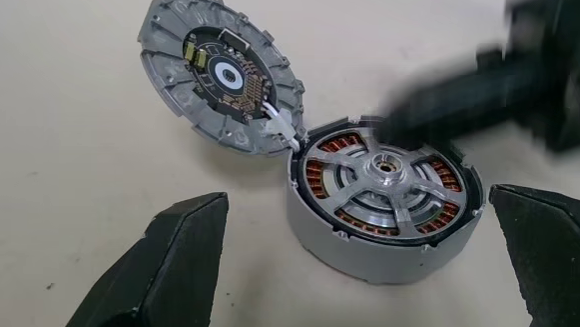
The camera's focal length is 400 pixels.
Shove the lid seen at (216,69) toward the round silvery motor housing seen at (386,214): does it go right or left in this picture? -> Right.
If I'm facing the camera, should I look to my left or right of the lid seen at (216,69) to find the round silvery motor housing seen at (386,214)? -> Left.
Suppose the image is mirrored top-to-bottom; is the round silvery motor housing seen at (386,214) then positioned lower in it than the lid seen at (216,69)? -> No.
